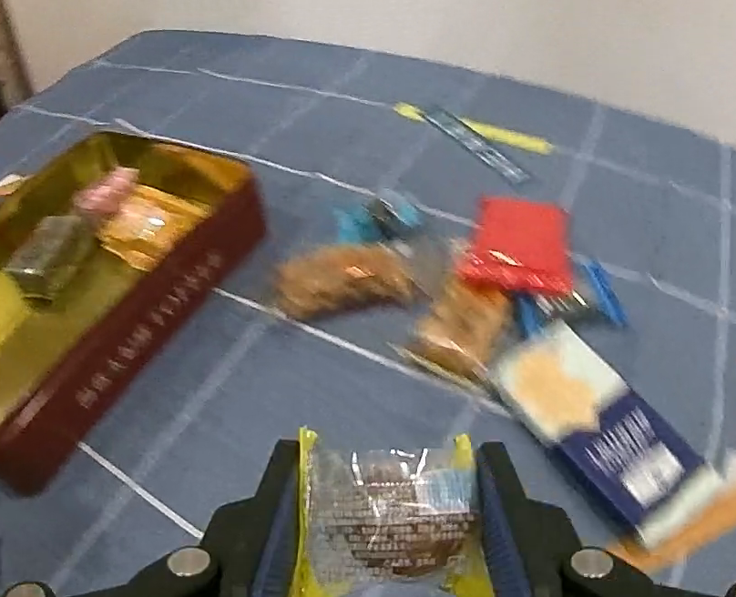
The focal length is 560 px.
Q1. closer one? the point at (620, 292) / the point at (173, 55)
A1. the point at (620, 292)

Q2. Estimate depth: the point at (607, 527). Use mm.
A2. approximately 218 mm

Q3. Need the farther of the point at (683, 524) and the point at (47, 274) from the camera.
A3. the point at (47, 274)

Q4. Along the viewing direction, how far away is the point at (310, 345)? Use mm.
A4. approximately 302 mm

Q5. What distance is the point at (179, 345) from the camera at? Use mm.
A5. approximately 307 mm

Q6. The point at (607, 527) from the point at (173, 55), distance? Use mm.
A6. approximately 681 mm

